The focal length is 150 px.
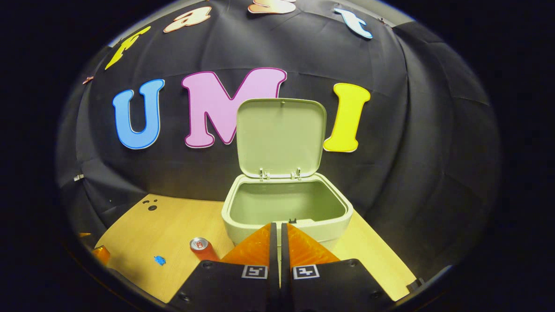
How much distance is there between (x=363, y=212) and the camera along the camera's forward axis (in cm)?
69.9

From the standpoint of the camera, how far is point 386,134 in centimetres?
52.0

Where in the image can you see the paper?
(159, 259)

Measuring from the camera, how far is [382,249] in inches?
11.94

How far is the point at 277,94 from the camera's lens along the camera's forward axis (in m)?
0.427

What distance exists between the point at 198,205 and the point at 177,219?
0.134m

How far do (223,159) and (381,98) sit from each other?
26.22 inches

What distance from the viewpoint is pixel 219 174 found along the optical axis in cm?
54.2

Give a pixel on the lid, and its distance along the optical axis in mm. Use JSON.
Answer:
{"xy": [281, 137], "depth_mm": 313}

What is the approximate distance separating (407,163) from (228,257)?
761 millimetres

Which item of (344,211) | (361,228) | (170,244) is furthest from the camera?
(361,228)

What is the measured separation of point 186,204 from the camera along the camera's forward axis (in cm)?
59.5

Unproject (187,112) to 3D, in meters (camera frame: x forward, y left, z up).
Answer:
(0.413, 0.294, 0.164)

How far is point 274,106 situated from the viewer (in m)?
0.288

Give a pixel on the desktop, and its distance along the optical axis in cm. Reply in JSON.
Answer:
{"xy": [165, 226], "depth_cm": 40.9}

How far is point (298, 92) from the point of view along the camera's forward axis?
1.416 ft

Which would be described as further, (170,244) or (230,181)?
(230,181)

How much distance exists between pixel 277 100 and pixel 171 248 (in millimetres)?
593

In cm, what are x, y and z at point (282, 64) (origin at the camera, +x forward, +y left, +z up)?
(38.8, -1.6, 32.4)

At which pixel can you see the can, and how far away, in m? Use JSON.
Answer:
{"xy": [202, 248], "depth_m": 0.262}

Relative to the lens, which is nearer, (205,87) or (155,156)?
(205,87)
